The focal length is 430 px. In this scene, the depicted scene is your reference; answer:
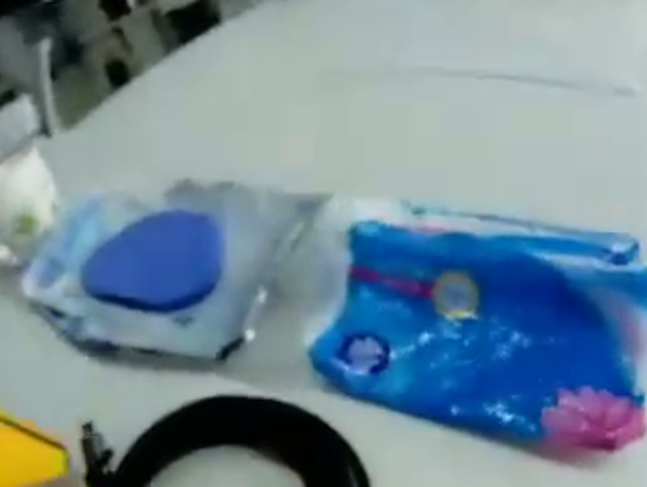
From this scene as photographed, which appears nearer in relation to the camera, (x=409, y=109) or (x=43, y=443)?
(x=43, y=443)

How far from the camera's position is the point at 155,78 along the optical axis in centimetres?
65.5

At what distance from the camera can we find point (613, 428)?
0.347ft

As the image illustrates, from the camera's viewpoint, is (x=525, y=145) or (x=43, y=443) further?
(x=525, y=145)

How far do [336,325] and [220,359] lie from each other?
0.05 m

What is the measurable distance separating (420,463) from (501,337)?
0.06 metres

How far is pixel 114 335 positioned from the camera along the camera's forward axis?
0.20 meters

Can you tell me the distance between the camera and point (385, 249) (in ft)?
0.56

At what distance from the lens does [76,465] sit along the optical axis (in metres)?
0.15

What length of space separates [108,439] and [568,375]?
19.4 cm

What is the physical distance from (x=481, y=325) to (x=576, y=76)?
0.30 metres

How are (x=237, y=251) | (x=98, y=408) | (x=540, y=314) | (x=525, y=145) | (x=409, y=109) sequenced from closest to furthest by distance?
(x=540, y=314) → (x=98, y=408) → (x=237, y=251) → (x=525, y=145) → (x=409, y=109)

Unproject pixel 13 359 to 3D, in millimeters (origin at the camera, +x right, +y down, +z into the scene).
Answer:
(-205, 68, 223)

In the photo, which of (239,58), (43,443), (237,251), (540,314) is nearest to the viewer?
(43,443)

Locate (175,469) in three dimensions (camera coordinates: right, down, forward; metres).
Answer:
(-0.059, 0.088, 0.146)

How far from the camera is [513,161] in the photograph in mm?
242

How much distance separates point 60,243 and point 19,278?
7.8 centimetres

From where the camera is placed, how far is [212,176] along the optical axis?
31.5 centimetres

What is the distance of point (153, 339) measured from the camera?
0.19m

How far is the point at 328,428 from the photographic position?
0.459 feet

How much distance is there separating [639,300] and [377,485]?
0.375 ft

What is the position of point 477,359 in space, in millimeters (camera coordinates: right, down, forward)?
(57, 41, 147)
